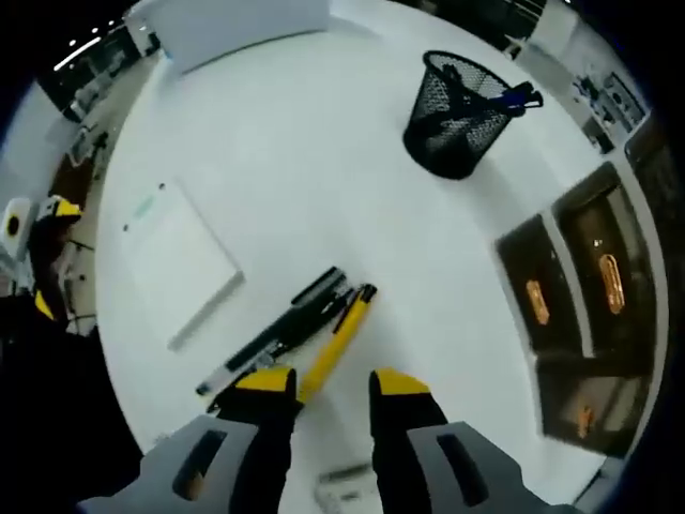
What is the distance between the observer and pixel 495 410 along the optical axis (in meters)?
0.127

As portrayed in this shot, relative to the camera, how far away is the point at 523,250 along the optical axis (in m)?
0.122

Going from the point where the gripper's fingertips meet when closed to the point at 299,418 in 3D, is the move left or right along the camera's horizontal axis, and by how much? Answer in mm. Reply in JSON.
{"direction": "left", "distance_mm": 37}

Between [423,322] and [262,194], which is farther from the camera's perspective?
[262,194]

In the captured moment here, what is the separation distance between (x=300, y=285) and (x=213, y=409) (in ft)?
0.397

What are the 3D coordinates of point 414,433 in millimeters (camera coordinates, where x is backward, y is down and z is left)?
(-55, 55, -26)

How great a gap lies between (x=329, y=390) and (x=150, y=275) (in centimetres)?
16.8

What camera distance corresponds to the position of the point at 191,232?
15.2 centimetres

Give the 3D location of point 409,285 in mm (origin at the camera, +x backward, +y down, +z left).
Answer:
(-156, 15, -53)

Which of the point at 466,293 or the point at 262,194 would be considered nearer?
the point at 466,293

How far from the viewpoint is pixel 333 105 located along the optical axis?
0.684ft

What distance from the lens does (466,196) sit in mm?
177

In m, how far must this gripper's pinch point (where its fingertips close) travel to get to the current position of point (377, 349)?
0.024

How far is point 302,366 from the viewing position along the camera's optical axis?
141 millimetres

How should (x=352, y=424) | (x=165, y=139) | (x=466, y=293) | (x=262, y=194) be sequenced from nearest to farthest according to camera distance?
(x=352, y=424) → (x=466, y=293) → (x=262, y=194) → (x=165, y=139)

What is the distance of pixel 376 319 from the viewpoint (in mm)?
150

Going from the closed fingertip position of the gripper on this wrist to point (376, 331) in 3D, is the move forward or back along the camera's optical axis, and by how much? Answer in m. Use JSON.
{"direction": "forward", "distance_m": 0.020}

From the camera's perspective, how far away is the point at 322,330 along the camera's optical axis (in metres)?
0.147

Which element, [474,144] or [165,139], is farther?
[165,139]

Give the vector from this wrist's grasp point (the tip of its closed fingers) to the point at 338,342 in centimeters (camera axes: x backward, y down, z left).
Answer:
(-1.3, -0.5, 0.9)

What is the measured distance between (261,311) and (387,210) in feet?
0.399

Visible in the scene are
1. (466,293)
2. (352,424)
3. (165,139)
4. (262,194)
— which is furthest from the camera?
(165,139)

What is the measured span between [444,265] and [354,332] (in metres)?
0.085

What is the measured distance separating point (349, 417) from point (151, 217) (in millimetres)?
236

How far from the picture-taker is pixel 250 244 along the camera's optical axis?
0.165 meters

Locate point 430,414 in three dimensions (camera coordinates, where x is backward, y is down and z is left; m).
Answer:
(-0.066, 0.057, -0.036)

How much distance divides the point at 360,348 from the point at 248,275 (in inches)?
3.73
